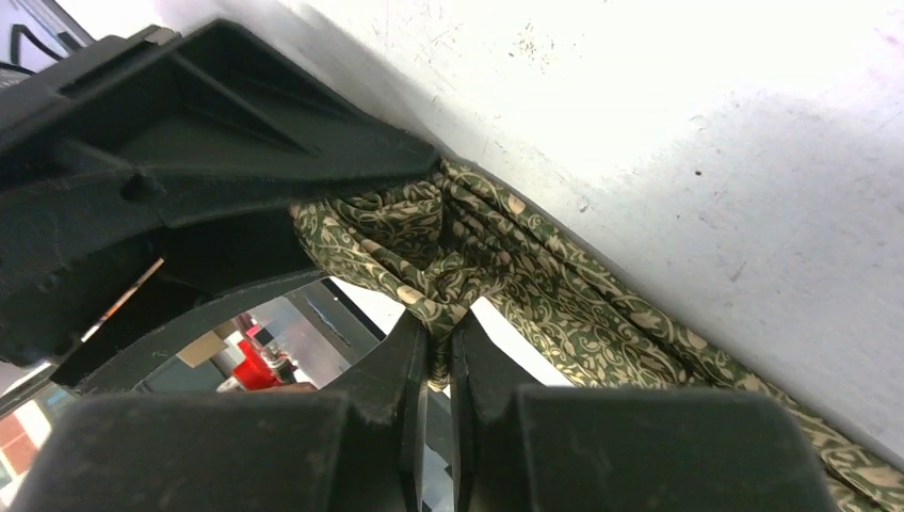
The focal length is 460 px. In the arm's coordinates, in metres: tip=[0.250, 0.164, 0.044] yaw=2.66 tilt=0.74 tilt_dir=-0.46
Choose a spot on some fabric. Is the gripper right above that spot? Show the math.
Fabric: at (440, 242)
Going straight down, the gripper lands at: (479, 274)
Offset right in the image ≈ -0.018 m
Offset up in the image ≈ 0.003 m
Image right, in the arm's axes = (cos(yaw), sin(yaw)) = (cos(2.66), sin(2.66)) = (-0.886, 0.463)
Image up, in the arm's axes = (-sin(yaw), cos(yaw)) = (-0.463, -0.886)
Move = offset right × image right + offset up × image up = -0.018 × (-0.886, 0.463) + 0.003 × (-0.463, -0.886) = (0.015, -0.011) m
New position = tip + move = (0.250, 0.164) + (0.015, -0.011) = (0.265, 0.153) m
Length of the move = √(0.015² + (-0.011)²) = 0.019 m
Lined up (within 0.02 m)? 0.019 < 0.02, so yes
